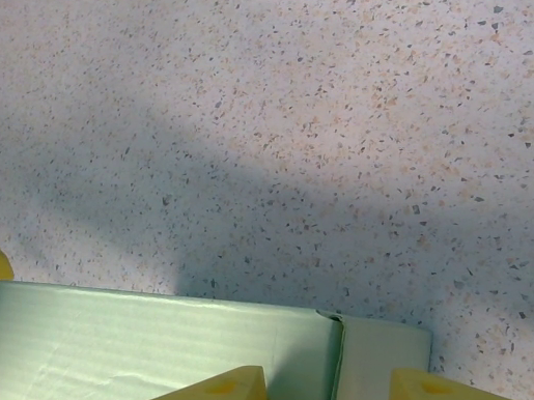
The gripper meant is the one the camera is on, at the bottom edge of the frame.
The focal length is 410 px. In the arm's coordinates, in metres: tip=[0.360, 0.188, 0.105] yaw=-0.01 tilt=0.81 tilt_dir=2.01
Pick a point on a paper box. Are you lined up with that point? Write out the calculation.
Paper box: pixel (79, 354)
Going straight down, the gripper lands at: (327, 388)
Gap right in the image ≈ -0.086 m
Gap up in the image ≈ 0.006 m
Image right, in the arm's axes = (cos(yaw), sin(yaw)) = (cos(-0.01), sin(-0.01)) = (1.000, -0.010)
Image up, in the arm's axes = (-sin(yaw), cos(yaw)) = (0.010, 1.000)
Move = gap right · image right + gap up · image up = -0.086 · (1.000, -0.010) + 0.006 · (0.010, 1.000) = (-0.086, 0.007) m
Target = tip + move = (0.360, 0.188) + (-0.086, 0.007) = (0.274, 0.195) m
Distance to move = √((-0.086)² + 0.007²) = 0.086 m
Lined up (within 0.02 m)? 0.086 ≥ 0.02, so no
